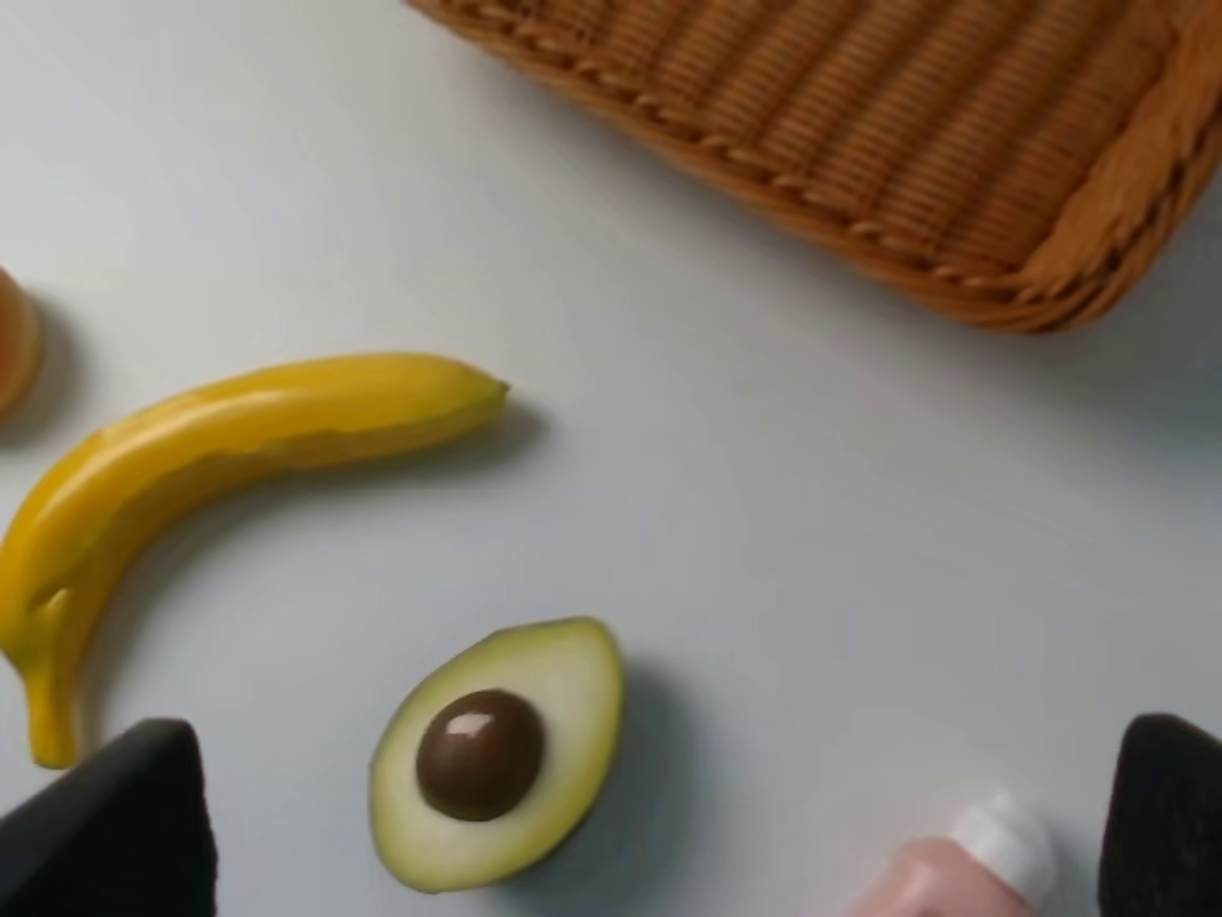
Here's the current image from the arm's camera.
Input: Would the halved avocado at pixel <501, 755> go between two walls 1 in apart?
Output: no
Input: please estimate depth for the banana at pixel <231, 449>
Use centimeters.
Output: 35.7 cm
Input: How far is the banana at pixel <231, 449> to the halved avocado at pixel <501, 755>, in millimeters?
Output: 127 mm
